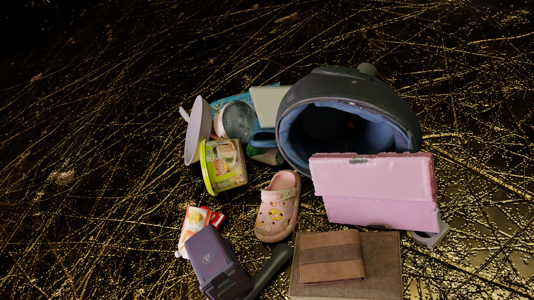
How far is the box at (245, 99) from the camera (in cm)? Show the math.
Edges: (212, 110), (279, 86)
True size parallel to the image plane ~ 21.8 cm
Size in the image = sqrt((279 - 212)**2 + (110 - 86)**2) = 71 px
Focal length ~ 380 px
Distance = focal length * true size / size in the image = 380 * 21.8 / 71 = 116.7 cm
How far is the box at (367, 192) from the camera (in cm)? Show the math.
Edges: (314, 193), (437, 192)
True size parallel to the image plane ~ 23.4 cm
Size in the image = sqrt((437 - 314)**2 + (193 - 192)**2) = 123 px
Distance = focal length * true size / size in the image = 380 * 23.4 / 123 = 72.3 cm
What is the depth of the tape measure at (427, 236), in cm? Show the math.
Edges: (408, 236), (448, 224)
True size parallel to the image plane ~ 8.0 cm
Size in the image = sqrt((448 - 408)**2 + (236 - 224)**2) = 42 px
Distance = focal length * true size / size in the image = 380 * 8.0 / 42 = 72.4 cm
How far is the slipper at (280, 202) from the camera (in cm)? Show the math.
Edges: (286, 169), (271, 242)
True size parallel to the image plane ~ 17.0 cm
Size in the image = sqrt((286 - 271)**2 + (242 - 169)**2) = 75 px
Distance = focal length * true size / size in the image = 380 * 17.0 / 75 = 86.1 cm
